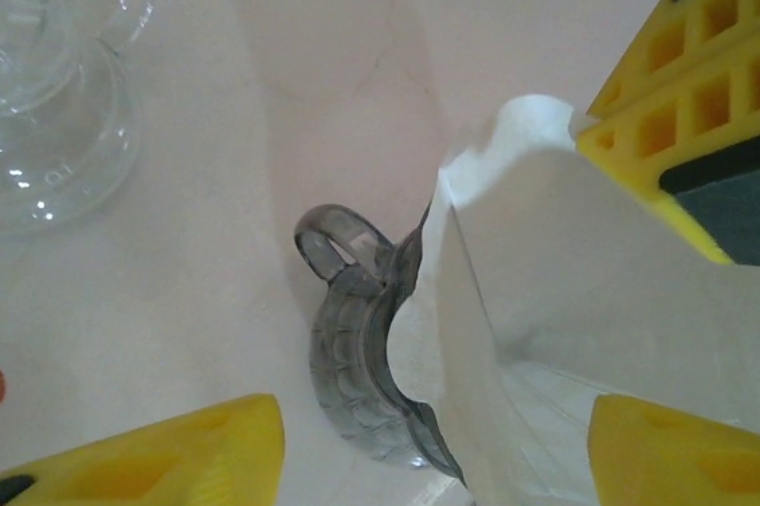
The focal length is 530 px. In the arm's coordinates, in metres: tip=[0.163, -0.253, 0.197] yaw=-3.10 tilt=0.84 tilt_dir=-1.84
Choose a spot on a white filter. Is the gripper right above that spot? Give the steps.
White filter: at (755, 356)
Going straight down, the gripper lands at: (314, 415)
Error right in the picture ≈ 0.093 m
Error up in the picture ≈ 0.015 m
Picture right, in the arm's axes = (cos(yaw), sin(yaw)) = (cos(-3.10), sin(-3.10)) = (-0.999, -0.042)
Picture up, in the arm's axes = (-sin(yaw), cos(yaw)) = (0.042, -0.999)
Move = error right * picture right + error up * picture up = 0.093 * (-0.999, -0.042) + 0.015 * (0.042, -0.999) = (-0.092, -0.019) m
Target = tip + move = (0.163, -0.253) + (-0.092, -0.019) = (0.071, -0.272) m
Length of the move = sqrt((-0.092)^2 + (-0.019)^2) = 0.094 m
Lined up (within 0.02 m)? 0.094 >= 0.02, so no
